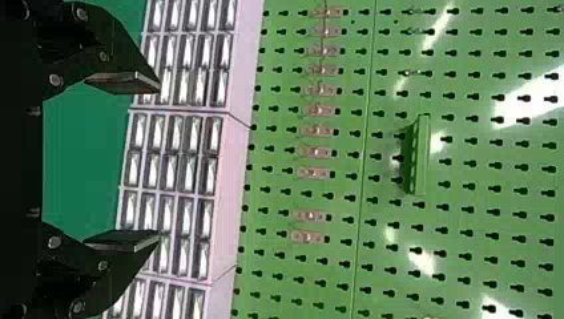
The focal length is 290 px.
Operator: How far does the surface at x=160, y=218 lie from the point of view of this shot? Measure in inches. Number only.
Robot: 22.3
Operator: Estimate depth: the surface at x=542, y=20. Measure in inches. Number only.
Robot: 24.3
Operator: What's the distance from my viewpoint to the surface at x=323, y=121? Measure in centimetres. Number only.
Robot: 68.3
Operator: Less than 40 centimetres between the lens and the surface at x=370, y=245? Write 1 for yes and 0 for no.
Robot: 0
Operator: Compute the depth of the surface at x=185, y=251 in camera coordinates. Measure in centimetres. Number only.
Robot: 54.8
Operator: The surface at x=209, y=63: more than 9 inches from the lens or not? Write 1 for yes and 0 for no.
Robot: 1
